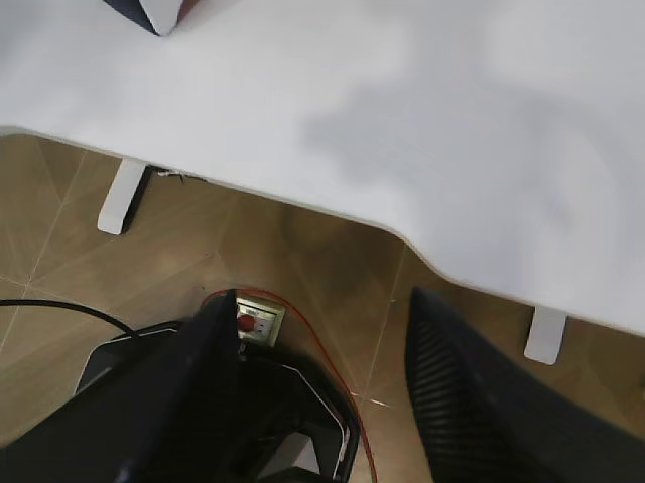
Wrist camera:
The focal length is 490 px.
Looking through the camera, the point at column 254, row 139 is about 37.6 cm away.
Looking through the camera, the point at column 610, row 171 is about 34.3 cm away.
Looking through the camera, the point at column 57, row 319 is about 116.2 cm away.
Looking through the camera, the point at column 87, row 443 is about 6.4 cm away.
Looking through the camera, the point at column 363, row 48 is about 38.3 cm away.
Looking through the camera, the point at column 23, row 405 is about 112.7 cm away.
